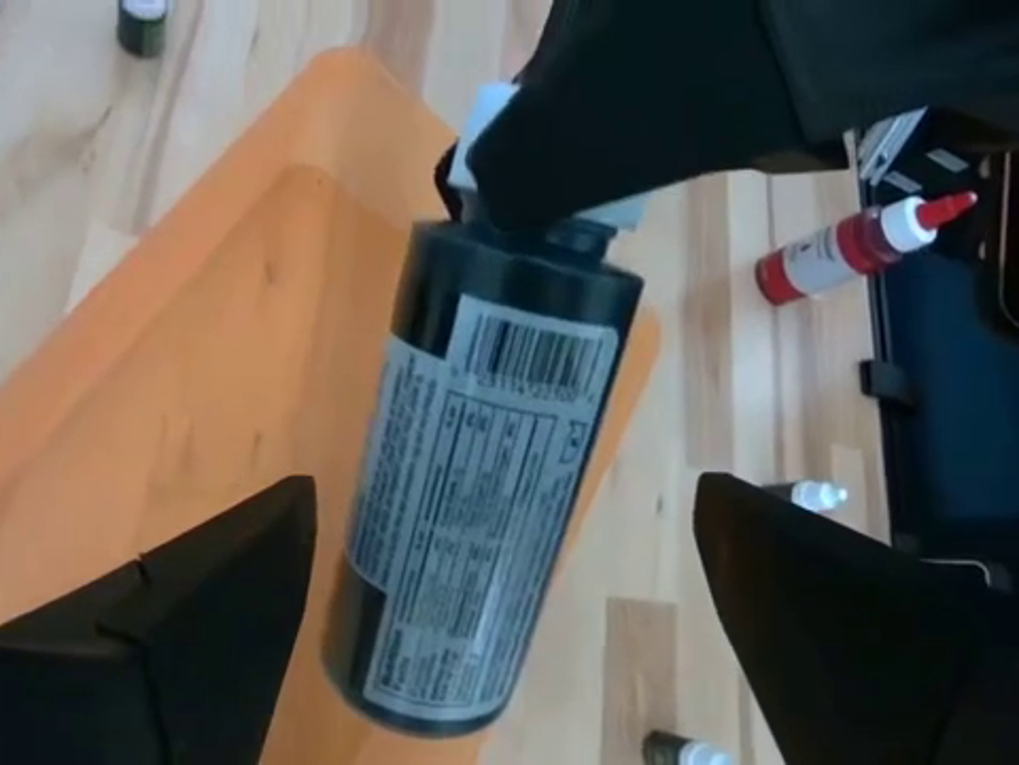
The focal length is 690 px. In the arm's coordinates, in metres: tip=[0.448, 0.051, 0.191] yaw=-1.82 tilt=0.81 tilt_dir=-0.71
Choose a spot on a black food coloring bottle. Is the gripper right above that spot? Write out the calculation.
Black food coloring bottle: pixel (487, 489)
Spot straight below the gripper: (512, 509)
Offset right in the image ≈ -0.010 m
Offset up in the image ≈ 0.000 m
Image right, in the arm's axes = (cos(yaw), sin(yaw)) = (cos(-1.82), sin(-1.82)) = (-0.247, -0.969)
Image up, in the arm's axes = (-sin(yaw), cos(yaw)) = (0.969, -0.247)
Move = offset right * image right + offset up * image up = -0.010 * (-0.247, -0.969) + 0.000 * (0.969, -0.247) = (0.002, 0.010) m
Goal = tip + move = (0.448, 0.051) + (0.002, 0.010) = (0.450, 0.061) m
Length of the move = sqrt(0.002^2 + 0.010^2) = 0.010 m
Lined up (within 0.02 m)? 0.010 < 0.02, so yes
